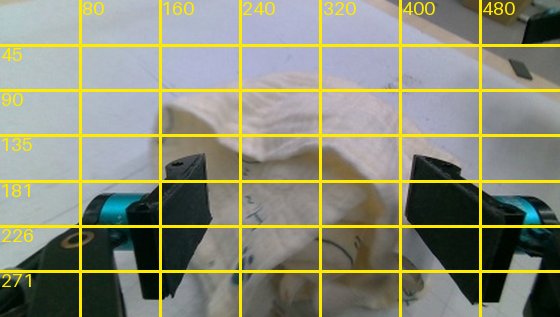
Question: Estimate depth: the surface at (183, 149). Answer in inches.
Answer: The distance between the lens and the surface at (183, 149) is 5.7in.

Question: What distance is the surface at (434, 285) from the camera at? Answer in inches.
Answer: The camera's distance to the surface at (434, 285) comes out to 6.3in.

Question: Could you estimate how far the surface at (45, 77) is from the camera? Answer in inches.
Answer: From the viewpoint of this photo, the surface at (45, 77) is 8.2in away.

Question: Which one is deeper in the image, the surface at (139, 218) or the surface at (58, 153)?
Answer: For the surface at (58, 153) versus the surface at (139, 218), the deeper object is the surface at (58, 153).

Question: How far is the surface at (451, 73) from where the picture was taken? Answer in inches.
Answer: The surface at (451, 73) is at a depth of 12.6in.

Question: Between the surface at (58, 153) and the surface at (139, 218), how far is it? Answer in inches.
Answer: Measured point to point, the surface at (139, 218) and the surface at (58, 153) are 5.8in apart.

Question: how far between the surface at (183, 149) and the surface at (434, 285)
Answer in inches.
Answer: The surface at (183, 149) and the surface at (434, 285) are 6.1in apart.

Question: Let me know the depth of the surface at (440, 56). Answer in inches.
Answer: The surface at (440, 56) is at a depth of 13.4in.

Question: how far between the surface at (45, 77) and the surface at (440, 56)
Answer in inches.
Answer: The direct distance between the surface at (45, 77) and the surface at (440, 56) works out to 15.4in.

